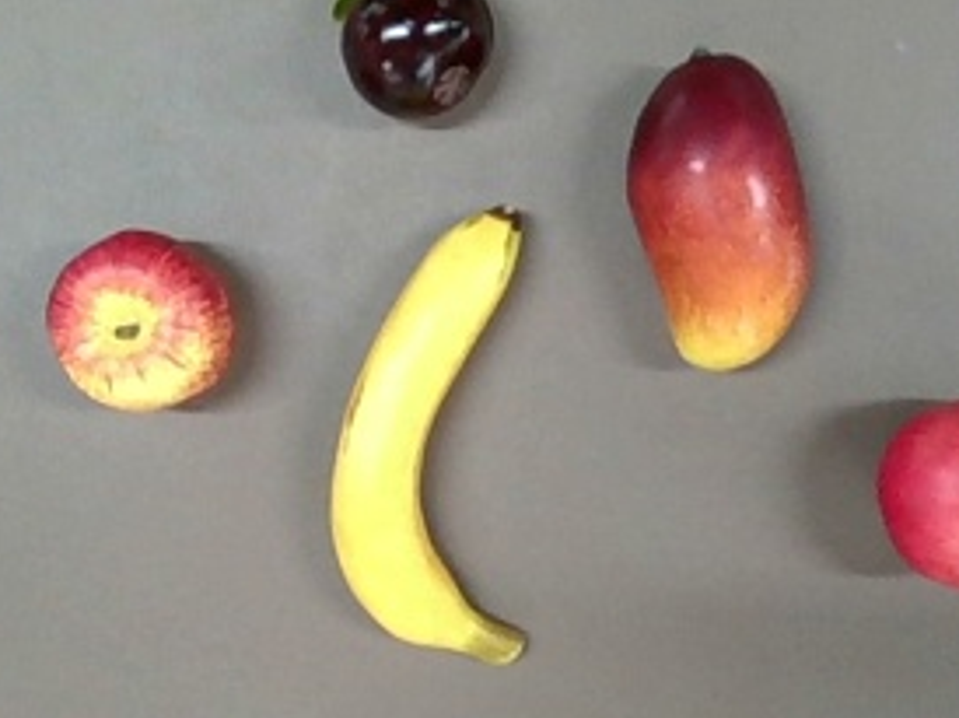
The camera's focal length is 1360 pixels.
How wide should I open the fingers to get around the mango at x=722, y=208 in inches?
2.5
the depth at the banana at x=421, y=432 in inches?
22.2
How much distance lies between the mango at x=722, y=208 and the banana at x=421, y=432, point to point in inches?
5.9
